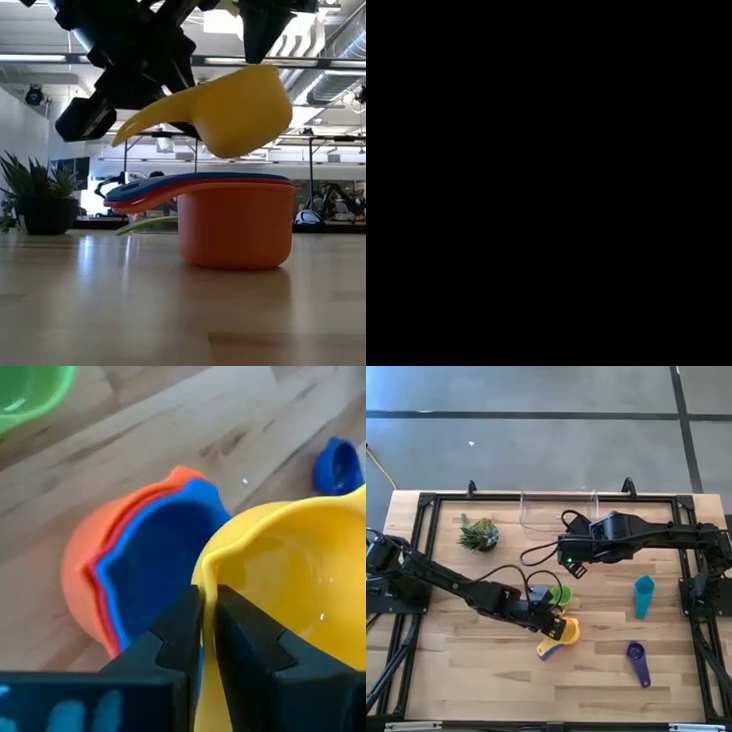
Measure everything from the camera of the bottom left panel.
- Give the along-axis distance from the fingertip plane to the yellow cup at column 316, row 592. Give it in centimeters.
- About 2.3 cm
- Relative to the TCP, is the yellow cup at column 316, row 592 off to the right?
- Yes
